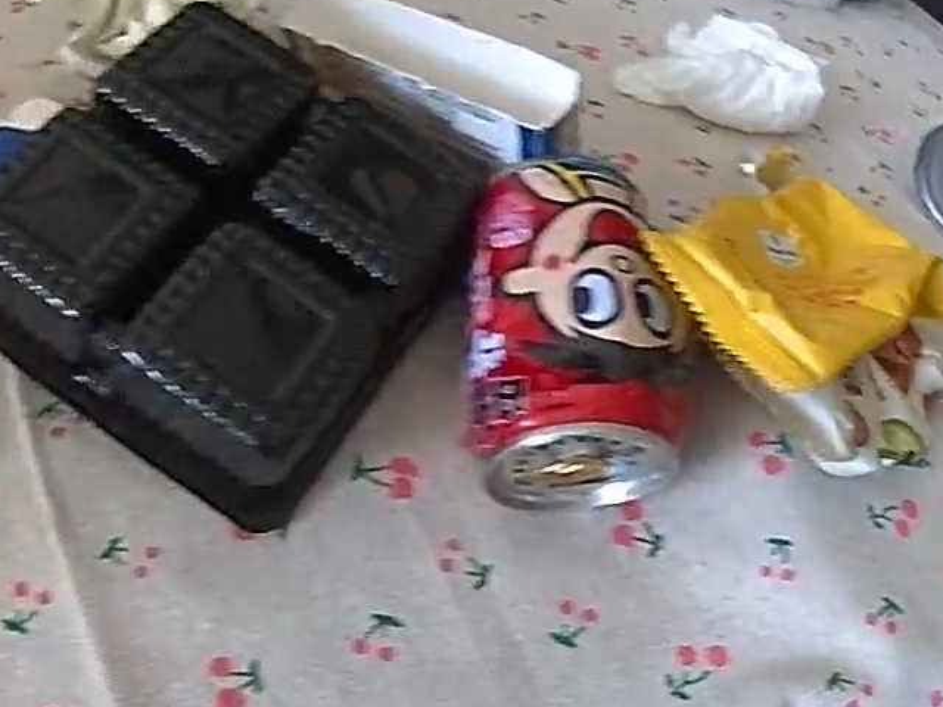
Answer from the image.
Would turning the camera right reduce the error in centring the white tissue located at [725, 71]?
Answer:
yes
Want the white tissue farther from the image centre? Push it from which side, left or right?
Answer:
left
